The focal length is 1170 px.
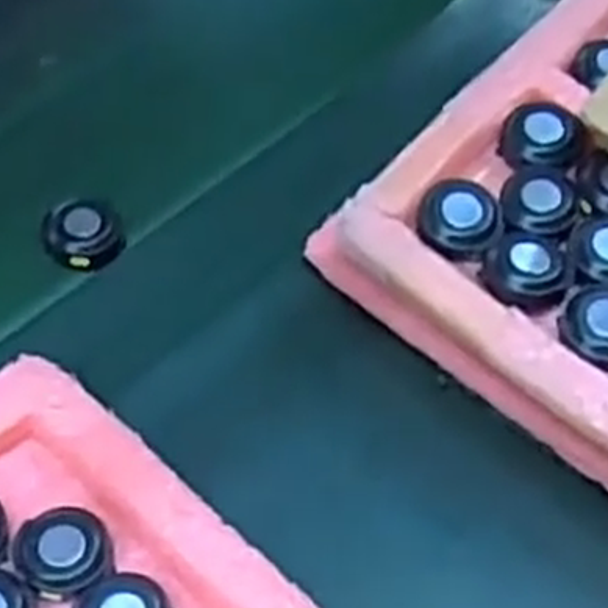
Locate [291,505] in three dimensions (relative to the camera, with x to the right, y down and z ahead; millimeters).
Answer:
(-4, 68, 387)

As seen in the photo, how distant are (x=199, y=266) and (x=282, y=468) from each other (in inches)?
4.08

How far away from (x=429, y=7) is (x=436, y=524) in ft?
0.874

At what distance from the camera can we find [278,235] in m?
0.474

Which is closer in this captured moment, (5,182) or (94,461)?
(94,461)

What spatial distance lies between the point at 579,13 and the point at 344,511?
229 millimetres

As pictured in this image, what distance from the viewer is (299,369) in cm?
42.7

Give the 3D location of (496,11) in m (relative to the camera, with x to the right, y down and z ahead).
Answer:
(0.087, -0.131, 0.535)

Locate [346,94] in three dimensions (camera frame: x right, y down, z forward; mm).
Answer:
(19, -92, 528)

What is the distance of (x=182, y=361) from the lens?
428 millimetres

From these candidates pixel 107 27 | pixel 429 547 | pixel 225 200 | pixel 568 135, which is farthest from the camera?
pixel 107 27

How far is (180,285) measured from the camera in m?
0.457

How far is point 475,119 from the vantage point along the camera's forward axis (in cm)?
44.3

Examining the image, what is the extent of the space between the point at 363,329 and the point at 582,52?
14.1 centimetres

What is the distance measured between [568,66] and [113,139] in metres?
0.196

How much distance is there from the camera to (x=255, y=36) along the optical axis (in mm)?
557

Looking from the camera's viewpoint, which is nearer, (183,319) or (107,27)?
(183,319)

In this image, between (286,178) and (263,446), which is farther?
(286,178)

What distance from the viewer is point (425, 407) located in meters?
0.421

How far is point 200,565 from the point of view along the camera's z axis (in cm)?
37.1

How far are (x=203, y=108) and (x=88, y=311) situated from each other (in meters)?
0.126

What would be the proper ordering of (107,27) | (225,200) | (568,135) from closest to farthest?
(568,135)
(225,200)
(107,27)

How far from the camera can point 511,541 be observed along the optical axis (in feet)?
1.292
